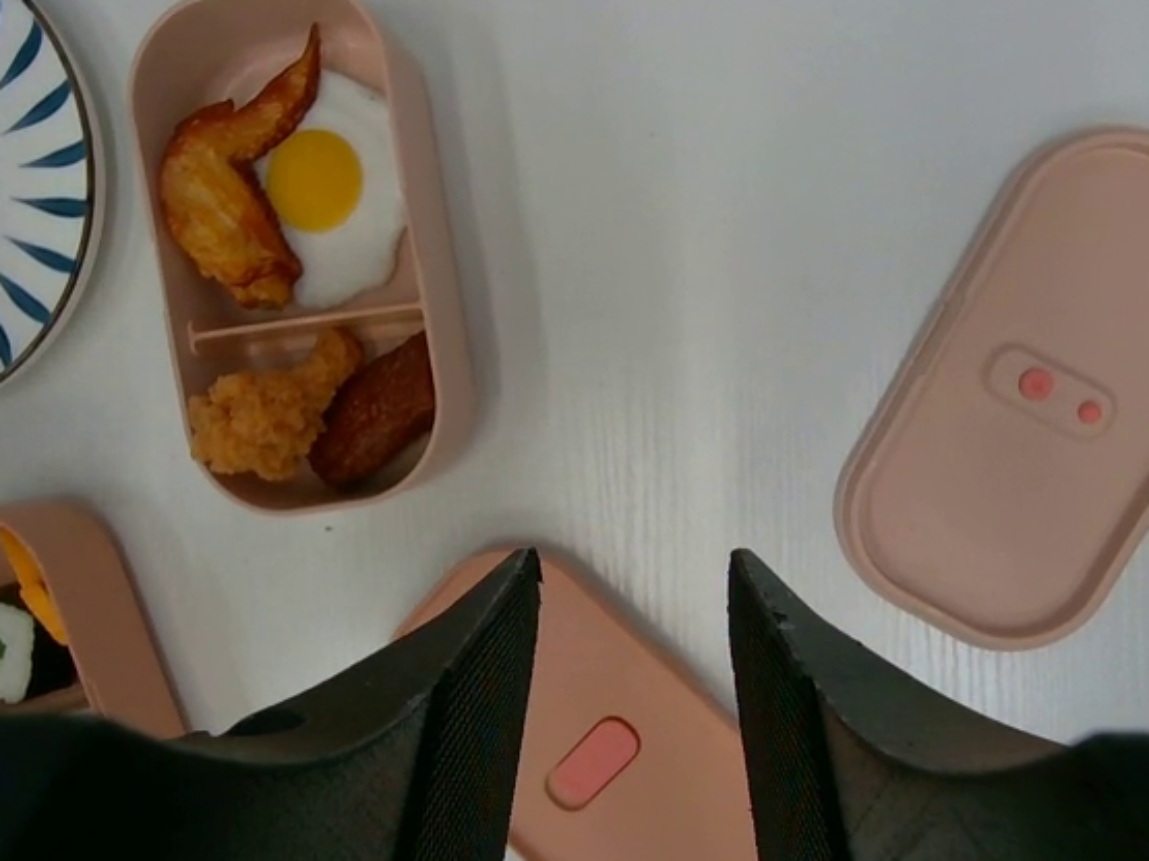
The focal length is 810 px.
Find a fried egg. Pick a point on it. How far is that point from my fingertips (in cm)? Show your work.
Where the fingertips would meet: pixel (627, 558), depth ≈ 14.9 cm
Fried egg: pixel (332, 176), depth ≈ 31.4 cm
Forward = object depth − fingertip depth = 31.4 − 14.9 = 16.5 cm
Right of the fingertips ≈ -11.9 cm
Down from the fingertips ≈ -12.6 cm
Distance = √(forward² + right² + down²) = √(16.5² + (-11.9)² + (-12.6)²) = 23.9 cm
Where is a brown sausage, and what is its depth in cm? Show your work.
Pixel: (384, 408)
Opposite edges: (351, 380), (405, 448)
Span in the image = √((405 − 351)² + (448 − 380)²) = 87 px
Actual span ≈ 3.3 cm
Depth = focal length × actual span / span in the image = 810 × 3.3 / 87 = 30.7 cm
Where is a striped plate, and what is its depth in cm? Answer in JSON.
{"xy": [42, 139], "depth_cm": 33.6}
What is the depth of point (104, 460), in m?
0.351
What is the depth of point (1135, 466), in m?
0.287
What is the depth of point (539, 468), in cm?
32.3
